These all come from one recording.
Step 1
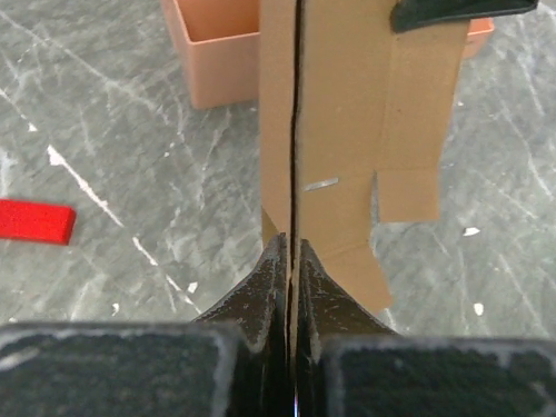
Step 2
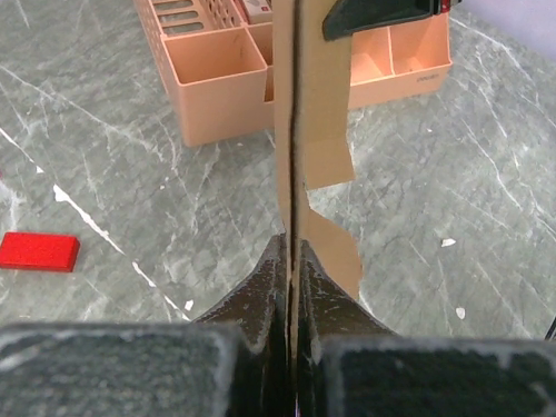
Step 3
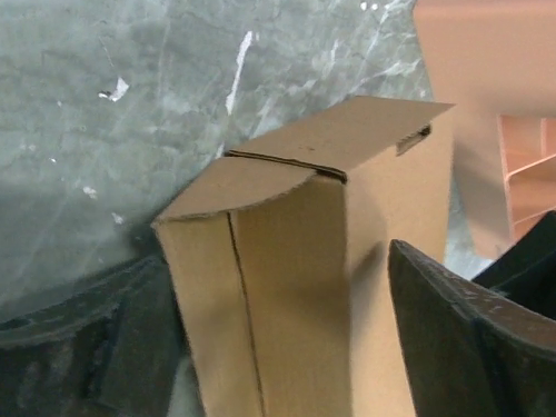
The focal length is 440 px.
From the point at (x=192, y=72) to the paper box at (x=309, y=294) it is 8 cm.
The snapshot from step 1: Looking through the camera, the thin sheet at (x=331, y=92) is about 27 cm away.
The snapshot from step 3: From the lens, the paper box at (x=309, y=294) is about 15 cm away.
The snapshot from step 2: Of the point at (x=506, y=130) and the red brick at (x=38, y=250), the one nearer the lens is the red brick at (x=38, y=250).
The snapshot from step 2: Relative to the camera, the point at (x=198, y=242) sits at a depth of 40 cm.
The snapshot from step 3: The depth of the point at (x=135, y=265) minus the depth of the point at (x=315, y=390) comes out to -3 cm.
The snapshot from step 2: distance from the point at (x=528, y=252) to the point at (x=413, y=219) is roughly 12 cm
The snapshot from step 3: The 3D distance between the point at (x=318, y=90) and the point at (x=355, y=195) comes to 8 cm.
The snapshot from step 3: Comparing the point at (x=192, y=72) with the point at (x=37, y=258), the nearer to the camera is the point at (x=37, y=258).
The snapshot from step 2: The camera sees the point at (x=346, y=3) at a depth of 30 cm.
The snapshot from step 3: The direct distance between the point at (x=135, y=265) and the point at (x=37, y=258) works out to 3 cm.
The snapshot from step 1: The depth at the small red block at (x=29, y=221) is 34 cm.
